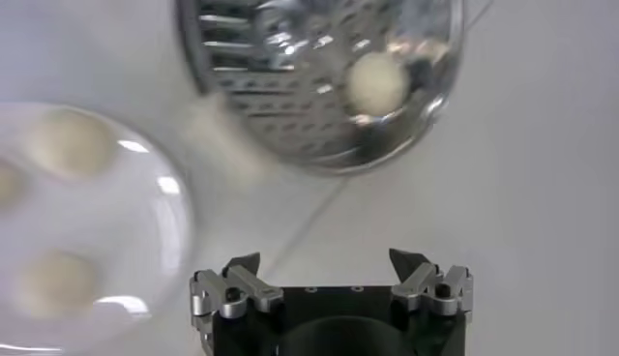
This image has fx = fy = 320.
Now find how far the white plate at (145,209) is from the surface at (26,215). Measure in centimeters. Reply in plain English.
The estimated distance from the white plate at (145,209) to the surface at (26,215) is 12.9 cm.
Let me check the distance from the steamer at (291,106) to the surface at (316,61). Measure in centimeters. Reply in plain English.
From the steamer at (291,106) to the surface at (316,61) it is 6.0 cm.
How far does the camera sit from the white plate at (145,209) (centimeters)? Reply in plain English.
From the look of it, the white plate at (145,209) is 43.4 cm from the camera.
